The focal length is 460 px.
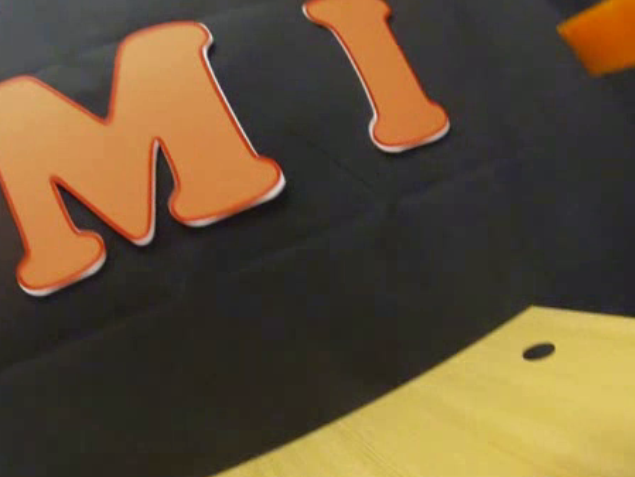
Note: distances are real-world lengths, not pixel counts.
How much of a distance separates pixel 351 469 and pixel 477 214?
515 millimetres

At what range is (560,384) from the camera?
1.823 ft

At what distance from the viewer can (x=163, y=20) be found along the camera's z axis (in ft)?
1.884

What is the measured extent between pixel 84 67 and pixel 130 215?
25.8cm

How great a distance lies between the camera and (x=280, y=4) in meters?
0.642

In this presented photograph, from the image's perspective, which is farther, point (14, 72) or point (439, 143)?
point (439, 143)

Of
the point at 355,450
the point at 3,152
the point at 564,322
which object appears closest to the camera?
the point at 3,152

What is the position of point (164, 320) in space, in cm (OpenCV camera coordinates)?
(-19.7, 12.0, 55.5)

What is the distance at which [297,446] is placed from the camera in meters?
0.638

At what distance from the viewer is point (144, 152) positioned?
0.549 m

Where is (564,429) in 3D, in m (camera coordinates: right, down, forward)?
(0.327, 0.237, 0.458)

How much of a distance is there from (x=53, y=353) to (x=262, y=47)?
577 millimetres

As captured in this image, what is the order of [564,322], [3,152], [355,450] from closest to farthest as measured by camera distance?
[3,152], [355,450], [564,322]

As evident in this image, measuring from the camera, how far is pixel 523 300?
855mm

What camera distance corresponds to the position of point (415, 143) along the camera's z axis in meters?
0.709

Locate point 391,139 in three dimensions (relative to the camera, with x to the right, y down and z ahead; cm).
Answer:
(12.0, -17.5, 69.0)

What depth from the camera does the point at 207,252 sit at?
0.577 meters

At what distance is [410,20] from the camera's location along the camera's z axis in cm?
72.1

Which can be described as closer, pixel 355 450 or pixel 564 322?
pixel 355 450

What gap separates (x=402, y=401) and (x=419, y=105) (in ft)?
1.757

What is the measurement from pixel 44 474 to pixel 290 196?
1.938ft

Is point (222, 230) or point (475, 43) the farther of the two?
point (475, 43)

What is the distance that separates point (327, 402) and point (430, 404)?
164mm
